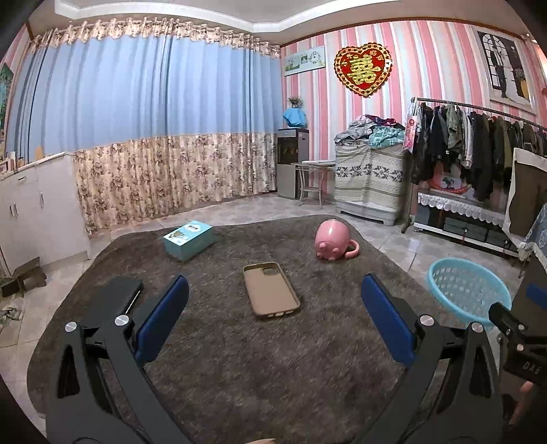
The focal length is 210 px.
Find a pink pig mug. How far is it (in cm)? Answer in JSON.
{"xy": [332, 241], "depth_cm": 43.7}
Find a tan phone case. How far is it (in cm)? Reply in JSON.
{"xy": [271, 289], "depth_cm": 36.0}
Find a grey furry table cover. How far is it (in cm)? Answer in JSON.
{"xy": [239, 359], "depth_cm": 22.1}
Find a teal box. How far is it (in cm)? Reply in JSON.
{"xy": [189, 240], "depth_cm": 45.0}
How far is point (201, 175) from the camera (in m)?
2.59
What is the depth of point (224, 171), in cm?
278.9
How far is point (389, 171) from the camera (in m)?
1.84
